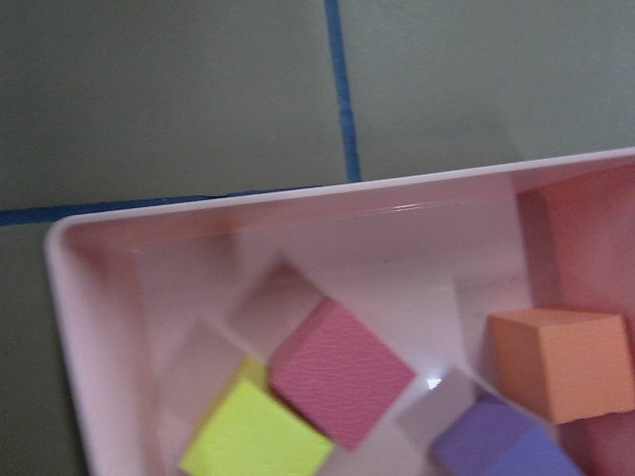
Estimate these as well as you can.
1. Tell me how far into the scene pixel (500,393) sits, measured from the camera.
34.1 centimetres
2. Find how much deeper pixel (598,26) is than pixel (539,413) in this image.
6.6 centimetres
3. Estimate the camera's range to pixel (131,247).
30.7 centimetres
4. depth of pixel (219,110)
32.6 centimetres
